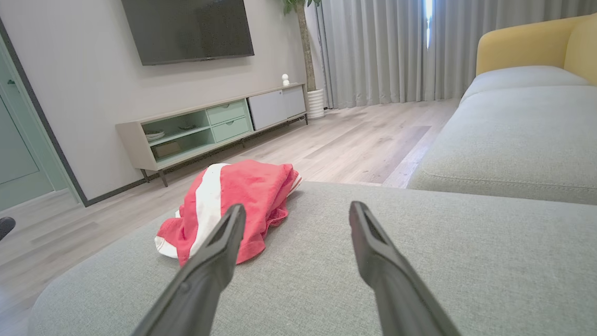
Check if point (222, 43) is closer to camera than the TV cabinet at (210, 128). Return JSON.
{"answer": false}
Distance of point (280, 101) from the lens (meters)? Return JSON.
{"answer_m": 2.822}
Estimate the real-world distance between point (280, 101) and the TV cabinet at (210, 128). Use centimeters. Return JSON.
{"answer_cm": 92.5}
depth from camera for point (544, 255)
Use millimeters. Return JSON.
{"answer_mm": 236}
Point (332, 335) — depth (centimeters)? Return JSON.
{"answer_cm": 20.2}
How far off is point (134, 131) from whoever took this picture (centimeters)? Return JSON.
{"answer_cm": 184.0}
